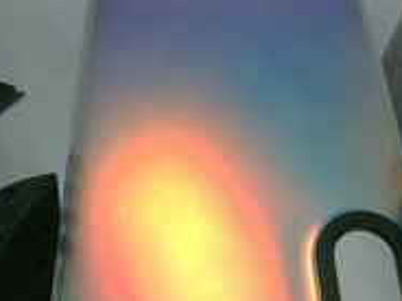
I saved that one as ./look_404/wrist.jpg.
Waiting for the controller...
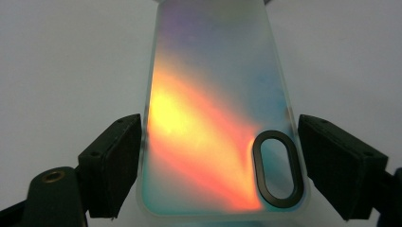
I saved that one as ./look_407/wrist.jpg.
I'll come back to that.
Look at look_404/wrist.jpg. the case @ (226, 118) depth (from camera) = 95 mm.
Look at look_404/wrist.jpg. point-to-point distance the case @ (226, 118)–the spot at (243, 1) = 40 mm.
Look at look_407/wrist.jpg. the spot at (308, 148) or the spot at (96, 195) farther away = The spot at (308, 148).
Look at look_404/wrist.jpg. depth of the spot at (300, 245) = 81 mm.
